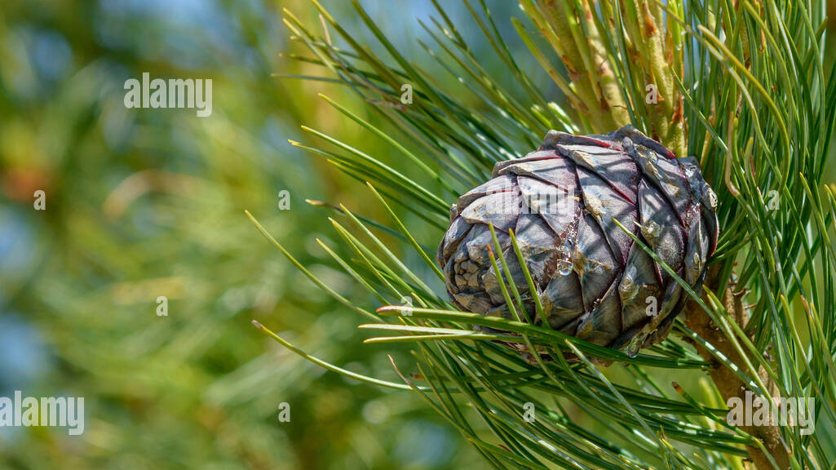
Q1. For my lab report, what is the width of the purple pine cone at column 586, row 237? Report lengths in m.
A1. 0.049 meters.

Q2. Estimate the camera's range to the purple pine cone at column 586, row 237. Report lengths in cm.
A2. 29.7 centimeters.

